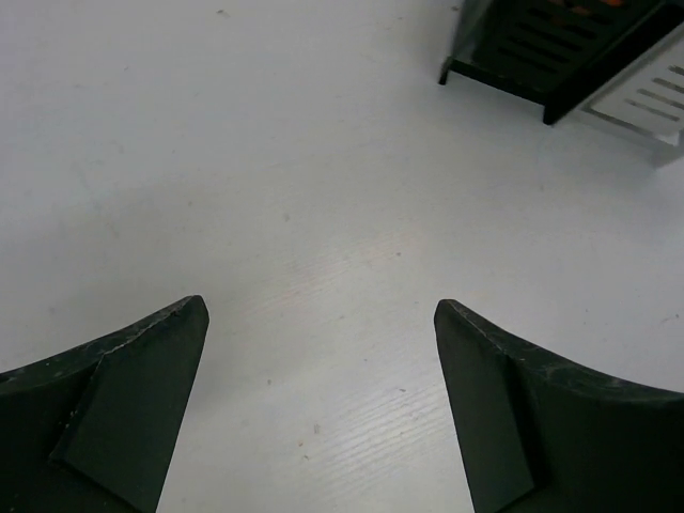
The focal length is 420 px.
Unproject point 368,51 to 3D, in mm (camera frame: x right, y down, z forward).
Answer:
(29, -176, 353)

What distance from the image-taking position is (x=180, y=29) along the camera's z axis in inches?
12.96

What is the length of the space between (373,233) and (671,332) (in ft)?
0.863

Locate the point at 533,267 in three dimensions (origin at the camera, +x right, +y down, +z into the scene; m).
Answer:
(0.160, 0.006, 0.335)

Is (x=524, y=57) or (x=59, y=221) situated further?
(x=524, y=57)

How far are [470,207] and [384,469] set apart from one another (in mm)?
207

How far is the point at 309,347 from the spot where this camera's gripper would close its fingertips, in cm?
15.1

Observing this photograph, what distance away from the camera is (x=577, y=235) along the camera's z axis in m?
0.348

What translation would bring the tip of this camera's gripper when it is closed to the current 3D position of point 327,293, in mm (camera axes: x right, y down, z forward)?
(1, 7, 154)

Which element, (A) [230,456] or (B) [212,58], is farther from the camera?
(B) [212,58]

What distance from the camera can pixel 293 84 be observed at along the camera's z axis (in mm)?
334

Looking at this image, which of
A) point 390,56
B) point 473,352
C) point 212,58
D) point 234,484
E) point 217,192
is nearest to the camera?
point 473,352

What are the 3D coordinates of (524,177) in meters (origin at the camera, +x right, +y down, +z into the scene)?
(0.160, -0.070, 0.351)

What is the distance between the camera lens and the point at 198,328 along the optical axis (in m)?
0.144

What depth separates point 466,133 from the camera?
351 millimetres

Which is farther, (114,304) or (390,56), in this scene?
(390,56)

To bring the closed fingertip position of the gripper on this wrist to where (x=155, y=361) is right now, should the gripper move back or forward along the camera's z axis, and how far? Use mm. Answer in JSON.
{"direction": "back", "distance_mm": 40}

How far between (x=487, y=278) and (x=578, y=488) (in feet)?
0.896

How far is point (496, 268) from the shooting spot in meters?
0.329

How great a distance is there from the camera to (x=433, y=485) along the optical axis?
28.8 cm

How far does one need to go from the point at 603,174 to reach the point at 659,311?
0.408 feet

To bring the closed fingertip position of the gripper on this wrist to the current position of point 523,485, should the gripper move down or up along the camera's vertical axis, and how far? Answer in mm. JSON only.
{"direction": "down", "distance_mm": 27}

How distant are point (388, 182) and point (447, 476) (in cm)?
21.8

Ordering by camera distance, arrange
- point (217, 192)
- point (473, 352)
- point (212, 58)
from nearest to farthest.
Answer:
point (473, 352), point (217, 192), point (212, 58)

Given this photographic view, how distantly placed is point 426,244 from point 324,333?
0.105 meters

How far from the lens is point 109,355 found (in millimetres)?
91

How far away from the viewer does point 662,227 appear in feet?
1.192
